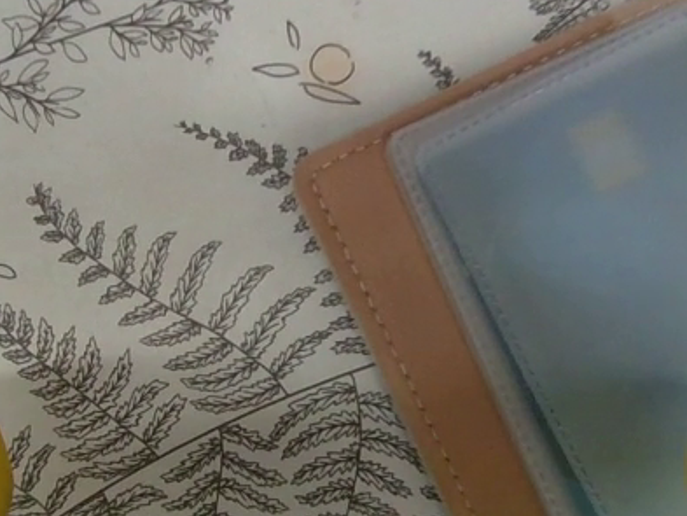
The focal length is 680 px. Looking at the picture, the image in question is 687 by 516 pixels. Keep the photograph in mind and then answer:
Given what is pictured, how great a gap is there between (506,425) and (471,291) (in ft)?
0.074

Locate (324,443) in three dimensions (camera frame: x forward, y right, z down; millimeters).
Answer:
(118, -3, 31)

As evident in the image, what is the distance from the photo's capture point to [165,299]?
11.8 centimetres

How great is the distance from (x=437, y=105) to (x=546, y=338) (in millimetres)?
42

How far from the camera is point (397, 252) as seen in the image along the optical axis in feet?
0.373

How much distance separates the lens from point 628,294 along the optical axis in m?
0.109

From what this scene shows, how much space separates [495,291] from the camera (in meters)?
0.111

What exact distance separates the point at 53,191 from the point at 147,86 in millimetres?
25

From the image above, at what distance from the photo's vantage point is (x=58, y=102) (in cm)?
11.8

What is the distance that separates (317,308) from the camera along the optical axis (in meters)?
0.117

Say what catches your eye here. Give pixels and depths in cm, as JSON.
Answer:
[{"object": "card holder", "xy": [371, 284], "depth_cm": 11.5}]

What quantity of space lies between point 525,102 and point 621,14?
2.4cm

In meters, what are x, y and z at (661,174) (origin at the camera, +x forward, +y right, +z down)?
(0.108, 0.051, -0.013)

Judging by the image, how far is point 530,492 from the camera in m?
0.114

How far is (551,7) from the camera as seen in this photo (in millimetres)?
114
